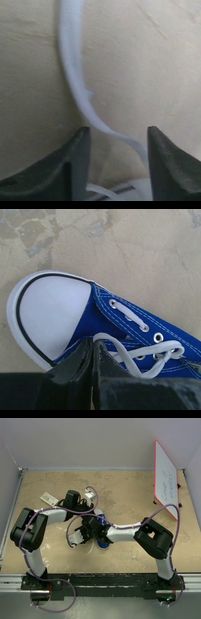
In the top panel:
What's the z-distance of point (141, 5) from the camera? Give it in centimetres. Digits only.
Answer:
15.0
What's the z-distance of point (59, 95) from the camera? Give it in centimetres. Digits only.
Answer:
13.8
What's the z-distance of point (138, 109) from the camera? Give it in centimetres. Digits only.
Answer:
17.7
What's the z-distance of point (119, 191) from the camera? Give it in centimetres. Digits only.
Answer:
17.8
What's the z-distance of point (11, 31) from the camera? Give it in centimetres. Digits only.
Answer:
11.5
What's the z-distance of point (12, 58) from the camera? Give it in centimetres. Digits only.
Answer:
11.8
